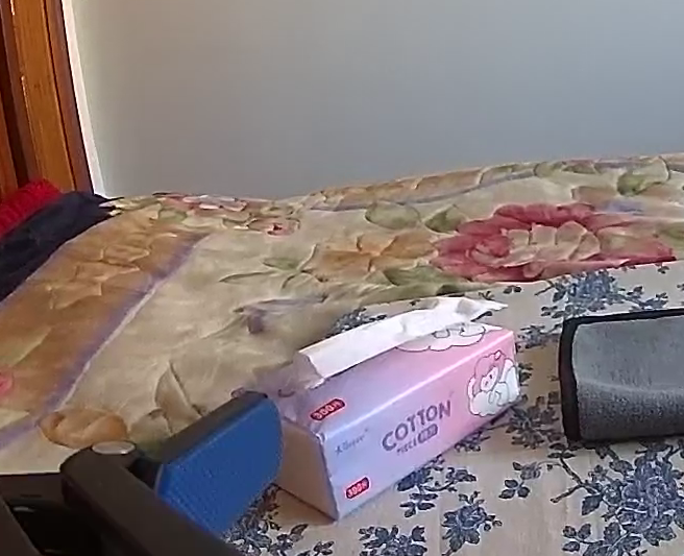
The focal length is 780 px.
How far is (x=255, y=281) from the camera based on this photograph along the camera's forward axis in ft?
2.90

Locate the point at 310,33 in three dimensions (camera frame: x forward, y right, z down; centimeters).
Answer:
(185.3, -9.4, -59.2)

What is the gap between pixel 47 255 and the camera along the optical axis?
90.4 cm

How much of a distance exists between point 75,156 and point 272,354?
5.019 ft

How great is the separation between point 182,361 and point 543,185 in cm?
57.5

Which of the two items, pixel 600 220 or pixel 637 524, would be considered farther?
pixel 600 220

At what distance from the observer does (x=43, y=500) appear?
99mm

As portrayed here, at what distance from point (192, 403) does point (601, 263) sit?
0.42 meters

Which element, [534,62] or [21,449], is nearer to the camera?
[21,449]

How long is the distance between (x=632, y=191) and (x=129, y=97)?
149.2cm

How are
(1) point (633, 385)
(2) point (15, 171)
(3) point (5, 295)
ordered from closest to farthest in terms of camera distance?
(1) point (633, 385)
(3) point (5, 295)
(2) point (15, 171)

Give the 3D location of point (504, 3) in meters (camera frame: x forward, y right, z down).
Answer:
(1.715, 0.364, -0.643)

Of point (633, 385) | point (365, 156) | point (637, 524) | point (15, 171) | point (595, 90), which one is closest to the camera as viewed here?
point (637, 524)

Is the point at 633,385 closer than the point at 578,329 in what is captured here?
Yes

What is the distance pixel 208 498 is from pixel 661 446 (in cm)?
35.6

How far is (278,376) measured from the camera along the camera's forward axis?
17.51 inches

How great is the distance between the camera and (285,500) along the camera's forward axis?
0.44m

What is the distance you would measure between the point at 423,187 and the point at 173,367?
1.804 ft

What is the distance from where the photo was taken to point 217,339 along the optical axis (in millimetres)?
736

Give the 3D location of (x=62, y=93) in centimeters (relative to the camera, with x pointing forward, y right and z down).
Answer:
(196.3, -77.5, -46.9)

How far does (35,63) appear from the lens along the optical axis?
1.85 metres

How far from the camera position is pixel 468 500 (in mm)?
405

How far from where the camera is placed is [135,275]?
0.85 m
